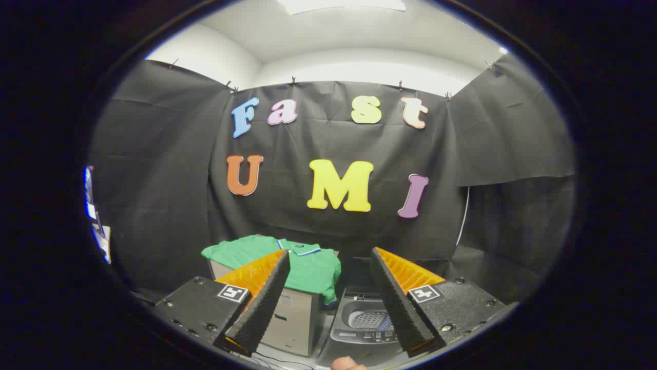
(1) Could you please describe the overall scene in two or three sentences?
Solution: A wide, fisheye view shows an area enclosed by dark curtains, with large colourful letters spelling "Fast UMI" on the back one. Below the letters, a green collared shirt lies on top of a boxy object, next to a dark device. The two jaws of a gripper, with orange parts and black-and-white markers, reach in from the bottom of the view.
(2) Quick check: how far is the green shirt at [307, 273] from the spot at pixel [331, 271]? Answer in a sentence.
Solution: The actual distance between the green shirt at [307, 273] and the spot at pixel [331, 271] is close to 7 cm.
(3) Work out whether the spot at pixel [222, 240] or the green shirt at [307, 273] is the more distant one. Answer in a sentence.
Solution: Of the spot at pixel [222, 240] and the green shirt at [307, 273], the one farther from the camera is the spot at pixel [222, 240].
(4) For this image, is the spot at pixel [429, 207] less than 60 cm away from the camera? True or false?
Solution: False.
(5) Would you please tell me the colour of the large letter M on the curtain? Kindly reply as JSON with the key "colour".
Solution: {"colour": "yellow"}
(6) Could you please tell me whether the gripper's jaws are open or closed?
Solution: They are open.
